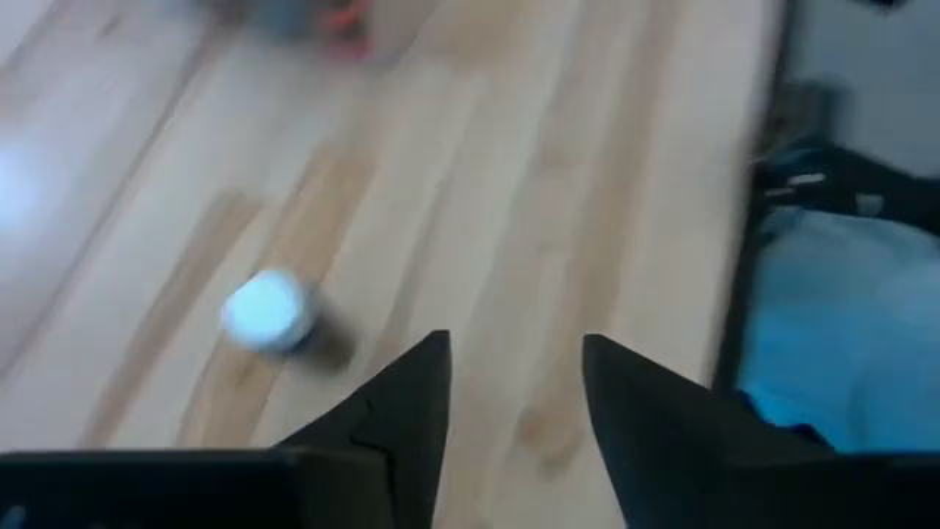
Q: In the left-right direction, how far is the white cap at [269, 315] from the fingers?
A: Just about 8.7 cm to the left.
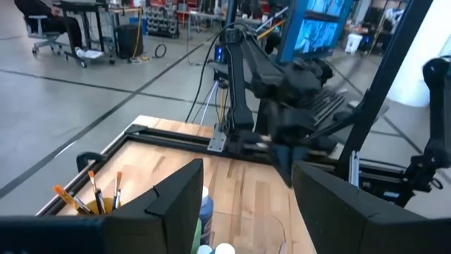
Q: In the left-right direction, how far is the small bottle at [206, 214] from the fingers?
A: Just about 4.8 cm to the left.
